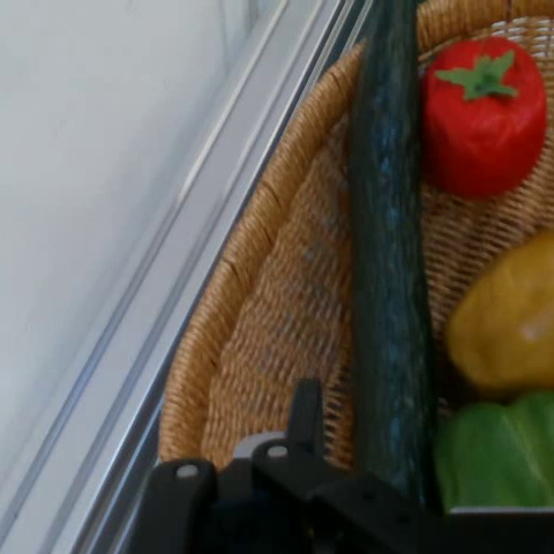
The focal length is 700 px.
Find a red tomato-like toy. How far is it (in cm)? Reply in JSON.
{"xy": [484, 92], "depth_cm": 33.4}
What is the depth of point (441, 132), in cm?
33.3
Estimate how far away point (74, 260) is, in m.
0.46
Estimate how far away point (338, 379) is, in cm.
35.1
